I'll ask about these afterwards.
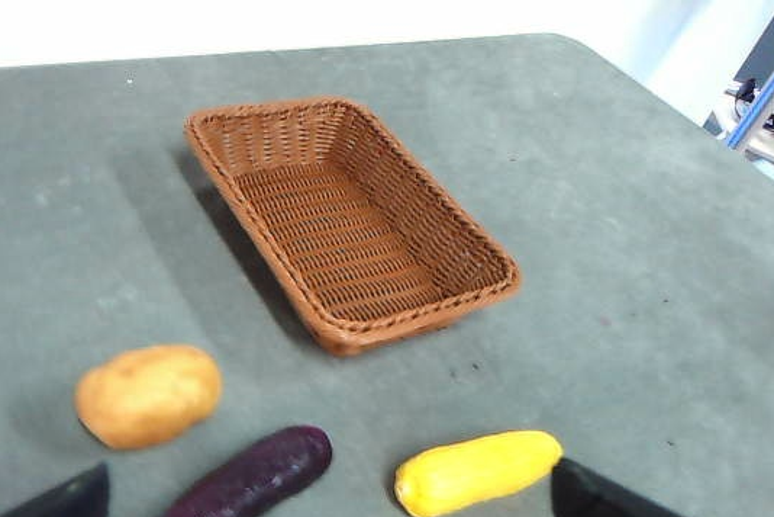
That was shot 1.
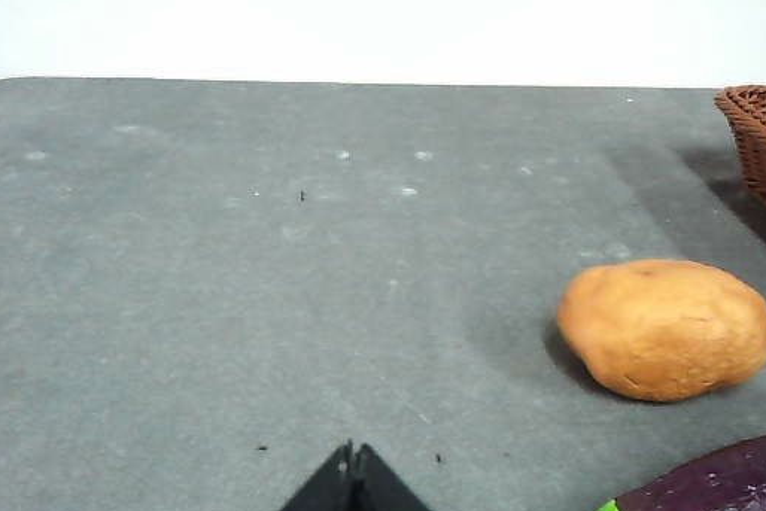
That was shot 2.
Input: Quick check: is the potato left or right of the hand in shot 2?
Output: right
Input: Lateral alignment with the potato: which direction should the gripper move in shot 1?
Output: left
